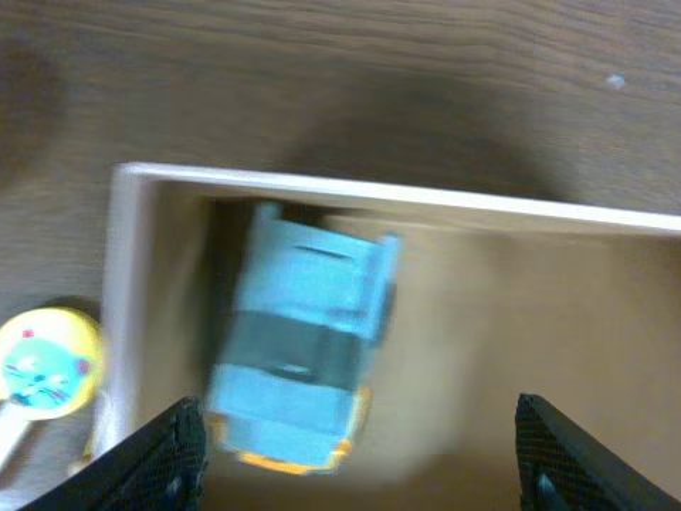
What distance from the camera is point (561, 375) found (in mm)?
223

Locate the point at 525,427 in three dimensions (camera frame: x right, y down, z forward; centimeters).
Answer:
(3.6, 3.3, 8.8)

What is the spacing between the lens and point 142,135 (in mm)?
218

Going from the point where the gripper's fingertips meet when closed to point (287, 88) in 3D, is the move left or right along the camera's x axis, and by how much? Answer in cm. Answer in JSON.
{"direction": "left", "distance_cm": 2.7}

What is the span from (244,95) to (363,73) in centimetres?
5.8

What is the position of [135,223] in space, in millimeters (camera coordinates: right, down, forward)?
(-51, -8, 115)

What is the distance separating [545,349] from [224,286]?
157mm

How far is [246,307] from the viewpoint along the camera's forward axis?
0.15 meters

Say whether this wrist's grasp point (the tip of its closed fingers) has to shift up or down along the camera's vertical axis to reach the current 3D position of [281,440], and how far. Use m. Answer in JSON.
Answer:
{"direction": "down", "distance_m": 0.026}

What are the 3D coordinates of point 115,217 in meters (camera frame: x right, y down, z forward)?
(-0.106, -0.018, 0.219)

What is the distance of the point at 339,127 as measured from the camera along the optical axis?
21.9 centimetres

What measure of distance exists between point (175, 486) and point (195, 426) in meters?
0.01

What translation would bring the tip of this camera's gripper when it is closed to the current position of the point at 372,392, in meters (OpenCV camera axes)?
(0.014, 0.031, 0.126)

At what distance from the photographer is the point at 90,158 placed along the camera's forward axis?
21.8 cm

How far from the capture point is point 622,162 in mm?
222

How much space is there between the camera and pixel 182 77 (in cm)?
21.8

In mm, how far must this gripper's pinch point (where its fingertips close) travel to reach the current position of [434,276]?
135

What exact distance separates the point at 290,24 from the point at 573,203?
16.2cm

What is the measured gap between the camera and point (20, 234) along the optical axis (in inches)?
8.59

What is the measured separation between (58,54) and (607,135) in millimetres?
266

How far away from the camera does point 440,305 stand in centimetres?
22.1
